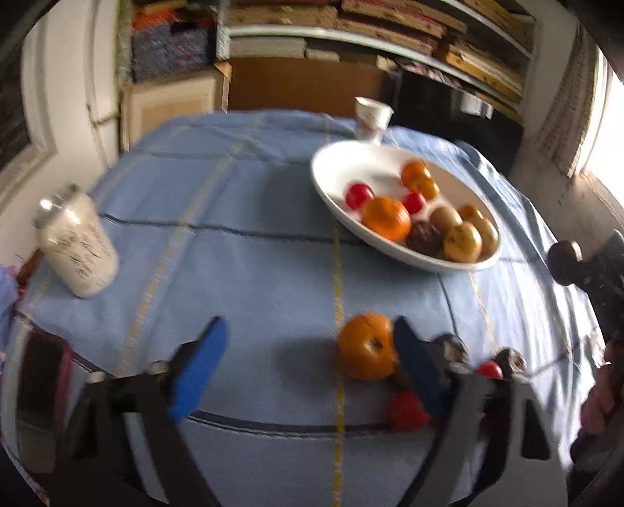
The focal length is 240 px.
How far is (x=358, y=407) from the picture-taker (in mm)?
133

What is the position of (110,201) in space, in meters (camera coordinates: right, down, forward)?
(-0.261, -0.073, 0.231)

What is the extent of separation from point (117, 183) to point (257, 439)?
0.36 metres

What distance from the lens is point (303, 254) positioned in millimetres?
216

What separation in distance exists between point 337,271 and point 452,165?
0.45m

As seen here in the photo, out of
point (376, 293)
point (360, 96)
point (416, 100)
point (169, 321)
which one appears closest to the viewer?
point (169, 321)

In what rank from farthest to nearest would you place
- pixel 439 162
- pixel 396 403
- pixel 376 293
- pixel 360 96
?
pixel 360 96 → pixel 439 162 → pixel 376 293 → pixel 396 403

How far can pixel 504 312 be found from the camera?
194mm

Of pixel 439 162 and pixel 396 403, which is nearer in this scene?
pixel 396 403

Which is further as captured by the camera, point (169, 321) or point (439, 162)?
point (439, 162)

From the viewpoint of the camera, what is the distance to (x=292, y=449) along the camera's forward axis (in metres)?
0.11

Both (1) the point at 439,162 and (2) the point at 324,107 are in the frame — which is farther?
(2) the point at 324,107

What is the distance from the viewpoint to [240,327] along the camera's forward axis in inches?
6.41

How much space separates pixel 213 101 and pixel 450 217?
121.3 centimetres

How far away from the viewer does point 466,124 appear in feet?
3.22

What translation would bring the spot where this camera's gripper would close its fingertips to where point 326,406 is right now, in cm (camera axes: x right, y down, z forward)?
(1.2, 6.1, 0.2)

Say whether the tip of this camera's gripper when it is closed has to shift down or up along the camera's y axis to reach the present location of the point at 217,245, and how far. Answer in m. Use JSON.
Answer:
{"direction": "up", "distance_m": 0.045}

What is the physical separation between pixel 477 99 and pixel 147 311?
5.161ft

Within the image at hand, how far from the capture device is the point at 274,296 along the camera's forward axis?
0.603 feet

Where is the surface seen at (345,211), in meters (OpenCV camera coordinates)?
(0.040, -0.048, 0.250)

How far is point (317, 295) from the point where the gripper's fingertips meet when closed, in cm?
5.9

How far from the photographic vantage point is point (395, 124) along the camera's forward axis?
1049 millimetres

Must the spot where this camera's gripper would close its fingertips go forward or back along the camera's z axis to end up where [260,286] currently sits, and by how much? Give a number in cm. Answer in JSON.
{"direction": "forward", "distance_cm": 5.9}

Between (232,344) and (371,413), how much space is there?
106 millimetres

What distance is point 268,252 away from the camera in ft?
0.70

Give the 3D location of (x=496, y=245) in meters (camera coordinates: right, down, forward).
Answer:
(0.215, -0.013, 0.212)

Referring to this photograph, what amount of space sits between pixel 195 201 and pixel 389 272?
223 mm
